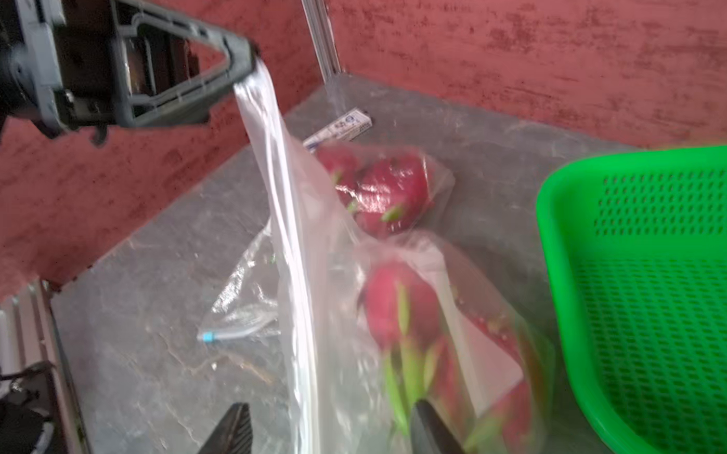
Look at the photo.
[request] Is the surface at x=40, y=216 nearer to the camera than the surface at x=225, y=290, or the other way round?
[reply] surface at x=225, y=290
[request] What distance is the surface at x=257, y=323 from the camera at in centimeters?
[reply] 42.1
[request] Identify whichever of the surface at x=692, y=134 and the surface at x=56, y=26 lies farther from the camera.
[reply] surface at x=692, y=134
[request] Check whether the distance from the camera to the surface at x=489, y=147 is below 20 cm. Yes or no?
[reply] No.
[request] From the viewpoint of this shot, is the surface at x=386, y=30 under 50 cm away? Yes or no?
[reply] No.
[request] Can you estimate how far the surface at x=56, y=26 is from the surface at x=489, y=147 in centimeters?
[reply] 52.6
